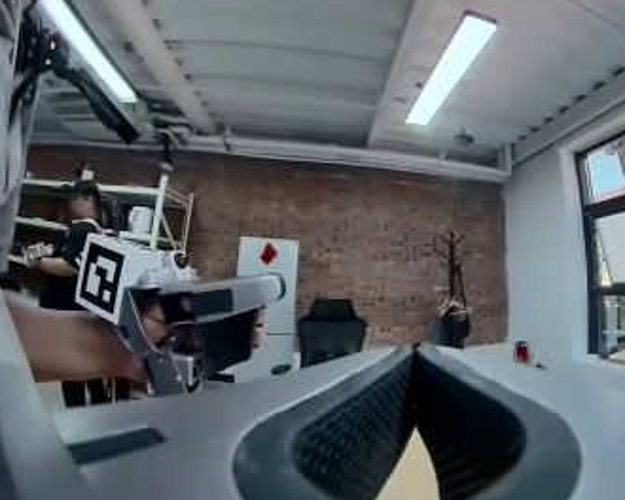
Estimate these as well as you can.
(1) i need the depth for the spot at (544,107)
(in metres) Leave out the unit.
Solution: 1.901
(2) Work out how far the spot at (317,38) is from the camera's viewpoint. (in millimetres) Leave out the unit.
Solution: 1828
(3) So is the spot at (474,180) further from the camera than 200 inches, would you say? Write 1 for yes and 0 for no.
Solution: 0
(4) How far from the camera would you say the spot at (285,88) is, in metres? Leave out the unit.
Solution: 2.531
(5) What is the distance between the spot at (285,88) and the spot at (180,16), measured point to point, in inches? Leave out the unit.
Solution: 43.1
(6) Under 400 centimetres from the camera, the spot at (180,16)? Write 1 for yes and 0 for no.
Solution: 1
